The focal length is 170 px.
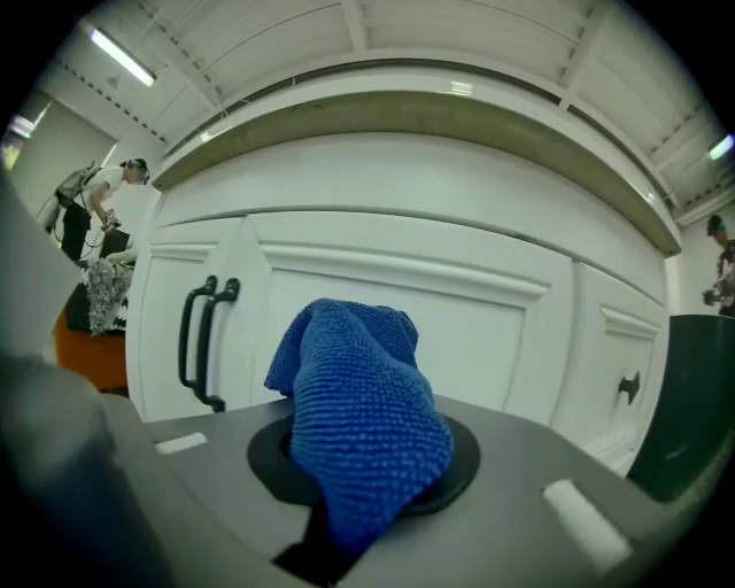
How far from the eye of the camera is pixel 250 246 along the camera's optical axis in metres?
0.128

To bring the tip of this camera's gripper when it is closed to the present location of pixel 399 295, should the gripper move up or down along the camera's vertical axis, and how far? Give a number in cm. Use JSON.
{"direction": "up", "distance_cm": 5.4}

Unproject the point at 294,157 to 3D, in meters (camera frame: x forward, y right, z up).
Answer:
(0.135, -0.071, 0.136)

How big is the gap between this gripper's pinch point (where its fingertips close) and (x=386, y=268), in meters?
0.074

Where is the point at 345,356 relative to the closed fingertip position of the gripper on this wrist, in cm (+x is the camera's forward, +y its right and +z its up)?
(-5.5, 0.0, 3.5)

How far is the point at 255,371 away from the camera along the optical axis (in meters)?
0.115

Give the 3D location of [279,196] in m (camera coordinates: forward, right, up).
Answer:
(0.130, -0.077, 0.088)

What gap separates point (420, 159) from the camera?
4.57 inches

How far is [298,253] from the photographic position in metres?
0.120

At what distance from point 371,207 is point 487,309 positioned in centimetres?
10.6

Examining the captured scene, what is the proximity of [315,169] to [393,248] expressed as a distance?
0.341ft

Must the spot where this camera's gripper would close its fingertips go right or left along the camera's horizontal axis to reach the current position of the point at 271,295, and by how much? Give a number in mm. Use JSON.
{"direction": "left", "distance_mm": 66}

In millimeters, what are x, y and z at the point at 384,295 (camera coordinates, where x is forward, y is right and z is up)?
(110, 10, 1)

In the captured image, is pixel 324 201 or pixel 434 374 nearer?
pixel 434 374

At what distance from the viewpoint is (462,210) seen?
107 millimetres

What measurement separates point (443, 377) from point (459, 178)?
0.475ft

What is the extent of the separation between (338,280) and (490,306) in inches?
4.04

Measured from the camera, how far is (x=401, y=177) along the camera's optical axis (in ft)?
0.381

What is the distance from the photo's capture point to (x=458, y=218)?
0.107 meters

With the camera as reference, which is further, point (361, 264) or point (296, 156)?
point (296, 156)

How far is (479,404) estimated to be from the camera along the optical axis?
0.302 ft

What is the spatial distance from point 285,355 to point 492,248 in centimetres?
14.0

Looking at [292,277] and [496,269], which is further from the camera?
[292,277]

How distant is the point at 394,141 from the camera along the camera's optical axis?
4.79 inches

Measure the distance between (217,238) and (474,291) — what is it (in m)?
0.232
